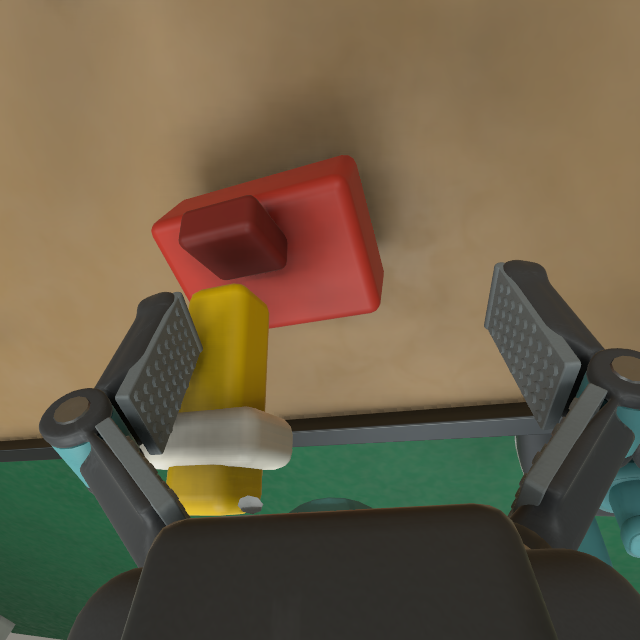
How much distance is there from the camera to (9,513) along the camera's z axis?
8.513 feet

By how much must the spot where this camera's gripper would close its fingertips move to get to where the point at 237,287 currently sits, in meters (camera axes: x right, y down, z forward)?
(-0.036, -0.008, 0.016)

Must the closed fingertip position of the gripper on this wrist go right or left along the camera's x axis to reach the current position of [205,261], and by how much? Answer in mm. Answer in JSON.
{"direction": "left", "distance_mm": 54}

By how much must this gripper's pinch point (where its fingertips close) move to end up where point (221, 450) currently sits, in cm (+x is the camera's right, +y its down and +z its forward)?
(-3.5, 4.4, -1.1)

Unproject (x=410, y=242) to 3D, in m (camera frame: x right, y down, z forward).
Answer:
(0.052, -0.045, 0.240)

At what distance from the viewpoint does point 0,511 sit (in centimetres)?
260.2

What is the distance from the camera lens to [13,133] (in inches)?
9.64

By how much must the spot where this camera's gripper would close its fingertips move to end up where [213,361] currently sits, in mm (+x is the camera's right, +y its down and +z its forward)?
(-42, 19, 6)

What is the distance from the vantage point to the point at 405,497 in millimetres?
1731

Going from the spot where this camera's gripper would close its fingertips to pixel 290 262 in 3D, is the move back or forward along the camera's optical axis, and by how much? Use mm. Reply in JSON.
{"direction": "forward", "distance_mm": 56}

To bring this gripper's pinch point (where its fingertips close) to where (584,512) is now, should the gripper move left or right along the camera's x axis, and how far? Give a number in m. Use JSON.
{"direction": "right", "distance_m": 0.041}

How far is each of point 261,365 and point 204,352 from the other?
22 mm

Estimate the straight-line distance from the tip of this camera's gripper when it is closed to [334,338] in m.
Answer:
0.157

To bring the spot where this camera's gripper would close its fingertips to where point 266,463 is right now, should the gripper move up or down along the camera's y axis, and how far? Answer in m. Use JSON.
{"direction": "down", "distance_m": 0.051}

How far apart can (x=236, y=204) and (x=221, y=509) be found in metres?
0.108

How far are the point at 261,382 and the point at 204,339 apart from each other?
26 millimetres

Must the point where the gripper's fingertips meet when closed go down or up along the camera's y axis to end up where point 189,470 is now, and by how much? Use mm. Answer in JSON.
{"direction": "down", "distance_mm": 52}

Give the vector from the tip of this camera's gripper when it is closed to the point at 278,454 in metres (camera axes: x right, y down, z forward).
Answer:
(-0.019, 0.049, 0.002)

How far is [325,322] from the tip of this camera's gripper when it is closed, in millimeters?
149

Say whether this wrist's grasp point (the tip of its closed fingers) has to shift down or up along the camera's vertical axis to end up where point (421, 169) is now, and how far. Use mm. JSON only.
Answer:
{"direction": "up", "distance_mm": 74}
